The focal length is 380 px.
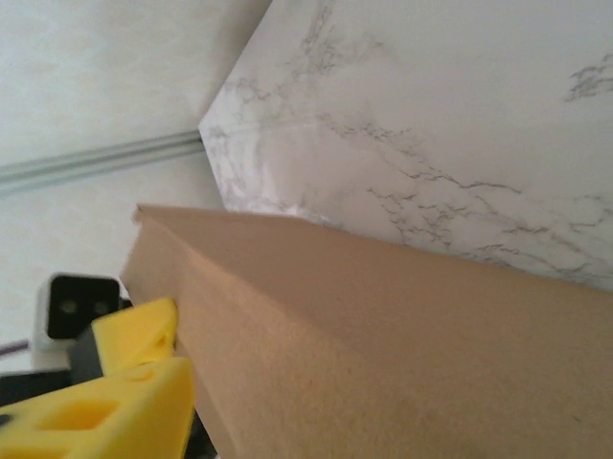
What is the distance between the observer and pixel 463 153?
0.702 feet

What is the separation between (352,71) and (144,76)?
26.1 cm

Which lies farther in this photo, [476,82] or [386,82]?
[386,82]

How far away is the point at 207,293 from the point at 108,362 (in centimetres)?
5.2

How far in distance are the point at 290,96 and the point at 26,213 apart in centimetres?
48.7

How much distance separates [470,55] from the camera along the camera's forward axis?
0.192 m

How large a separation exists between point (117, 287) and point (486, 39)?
257 millimetres

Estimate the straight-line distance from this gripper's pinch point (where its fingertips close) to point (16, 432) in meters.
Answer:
0.058

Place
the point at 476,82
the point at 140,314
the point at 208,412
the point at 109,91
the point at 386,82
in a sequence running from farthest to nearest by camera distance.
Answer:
1. the point at 109,91
2. the point at 386,82
3. the point at 476,82
4. the point at 140,314
5. the point at 208,412

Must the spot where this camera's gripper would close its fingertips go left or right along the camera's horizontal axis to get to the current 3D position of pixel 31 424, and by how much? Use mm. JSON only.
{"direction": "left", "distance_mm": 45}

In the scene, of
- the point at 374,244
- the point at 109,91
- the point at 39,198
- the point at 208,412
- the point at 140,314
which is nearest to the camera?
the point at 208,412

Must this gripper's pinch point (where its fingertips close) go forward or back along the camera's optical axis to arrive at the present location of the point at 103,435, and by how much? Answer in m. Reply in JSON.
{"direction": "back", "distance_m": 0.036}

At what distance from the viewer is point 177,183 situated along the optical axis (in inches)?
27.24

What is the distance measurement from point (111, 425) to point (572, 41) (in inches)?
7.93

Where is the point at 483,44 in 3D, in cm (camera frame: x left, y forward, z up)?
(-8.8, 18.5, 9.3)

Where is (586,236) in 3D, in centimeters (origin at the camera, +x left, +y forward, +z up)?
(-12.9, 17.2, -0.2)

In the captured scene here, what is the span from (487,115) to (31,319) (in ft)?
2.174

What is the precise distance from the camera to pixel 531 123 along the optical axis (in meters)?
0.177

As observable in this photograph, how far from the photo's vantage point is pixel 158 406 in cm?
7.1

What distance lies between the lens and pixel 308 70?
0.316 meters

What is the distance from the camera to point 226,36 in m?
0.392

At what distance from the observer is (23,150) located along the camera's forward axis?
0.502m

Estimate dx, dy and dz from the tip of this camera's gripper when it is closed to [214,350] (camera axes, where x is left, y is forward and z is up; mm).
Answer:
(35, 49, -9)

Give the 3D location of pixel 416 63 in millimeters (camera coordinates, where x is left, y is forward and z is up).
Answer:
(-65, 222, 100)

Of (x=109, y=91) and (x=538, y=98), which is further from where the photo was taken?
(x=109, y=91)

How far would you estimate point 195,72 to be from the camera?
447 millimetres

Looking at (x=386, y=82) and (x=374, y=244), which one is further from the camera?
(x=374, y=244)
